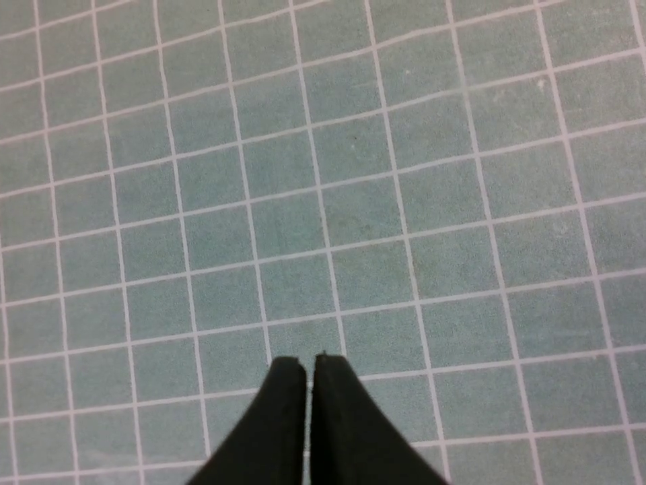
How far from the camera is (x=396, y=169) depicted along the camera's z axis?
0.366 meters

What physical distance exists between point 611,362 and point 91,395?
31.4cm

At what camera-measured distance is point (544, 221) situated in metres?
0.344

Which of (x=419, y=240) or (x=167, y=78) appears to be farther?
(x=167, y=78)

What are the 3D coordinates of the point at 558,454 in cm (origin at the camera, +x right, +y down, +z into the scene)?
(12.5, 11.3, 33.0)

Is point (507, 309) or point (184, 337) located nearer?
point (507, 309)

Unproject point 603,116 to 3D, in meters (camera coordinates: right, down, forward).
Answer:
(0.154, -0.069, 0.344)

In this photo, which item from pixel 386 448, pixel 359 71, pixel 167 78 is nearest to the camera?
pixel 386 448

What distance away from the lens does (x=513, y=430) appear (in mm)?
336

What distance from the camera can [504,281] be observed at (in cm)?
34.5

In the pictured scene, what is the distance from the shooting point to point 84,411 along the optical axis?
394mm

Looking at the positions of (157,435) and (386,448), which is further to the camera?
(157,435)

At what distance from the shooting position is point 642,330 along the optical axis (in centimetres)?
32.8

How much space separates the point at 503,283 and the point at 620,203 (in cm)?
7.4

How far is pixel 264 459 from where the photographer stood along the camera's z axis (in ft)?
0.256

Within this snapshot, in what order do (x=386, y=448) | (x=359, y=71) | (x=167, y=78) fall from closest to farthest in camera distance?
(x=386, y=448)
(x=359, y=71)
(x=167, y=78)

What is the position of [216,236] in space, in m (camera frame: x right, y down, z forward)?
(-0.069, -0.004, 0.388)

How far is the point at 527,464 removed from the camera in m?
0.333

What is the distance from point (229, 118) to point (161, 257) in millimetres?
102

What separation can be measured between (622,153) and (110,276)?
0.319 metres

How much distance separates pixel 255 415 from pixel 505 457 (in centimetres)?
28.3

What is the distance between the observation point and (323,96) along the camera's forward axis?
382 millimetres

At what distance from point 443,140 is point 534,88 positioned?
0.057 meters
